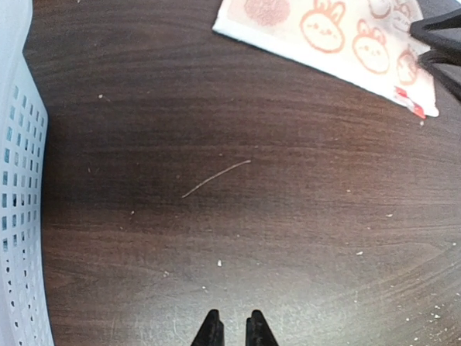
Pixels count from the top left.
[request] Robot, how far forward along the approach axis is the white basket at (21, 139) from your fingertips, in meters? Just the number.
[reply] 0.047
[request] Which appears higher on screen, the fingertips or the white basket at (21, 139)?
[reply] the white basket at (21, 139)
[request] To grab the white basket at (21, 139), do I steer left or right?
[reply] left
